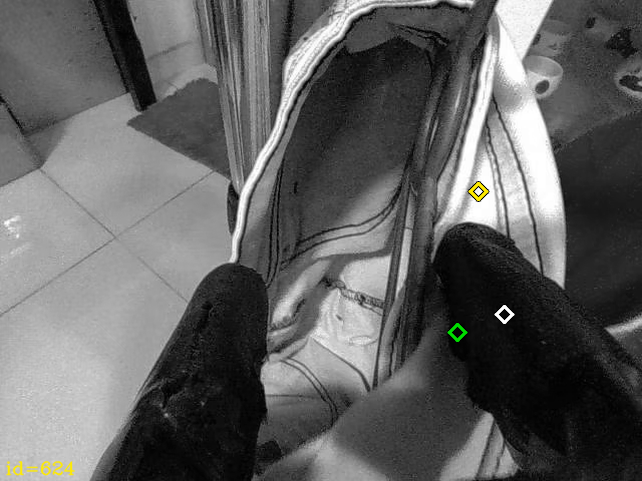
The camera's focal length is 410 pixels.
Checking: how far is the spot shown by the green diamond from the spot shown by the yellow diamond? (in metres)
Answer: 0.038
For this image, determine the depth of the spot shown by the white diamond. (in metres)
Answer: 0.071
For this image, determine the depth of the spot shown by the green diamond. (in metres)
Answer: 0.085
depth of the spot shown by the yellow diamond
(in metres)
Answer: 0.103
